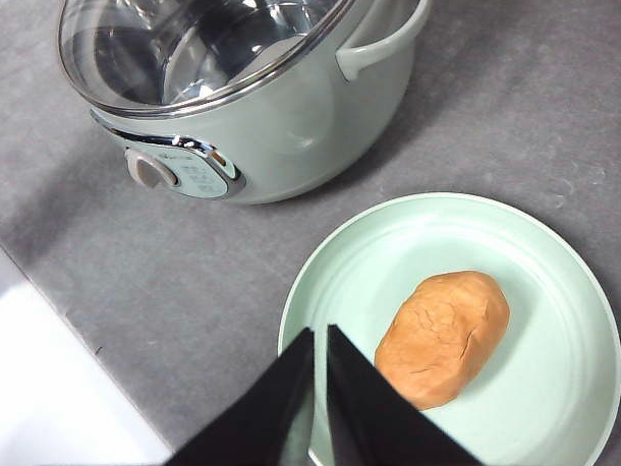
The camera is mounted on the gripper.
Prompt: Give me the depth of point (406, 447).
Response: 7.1 centimeters

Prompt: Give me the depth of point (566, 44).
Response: 35.4 centimeters

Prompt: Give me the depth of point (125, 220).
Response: 43.5 centimeters

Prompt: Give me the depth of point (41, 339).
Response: 41.2 centimeters

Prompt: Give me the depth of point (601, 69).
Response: 33.6 centimeters

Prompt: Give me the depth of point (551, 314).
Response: 28.0 centimeters

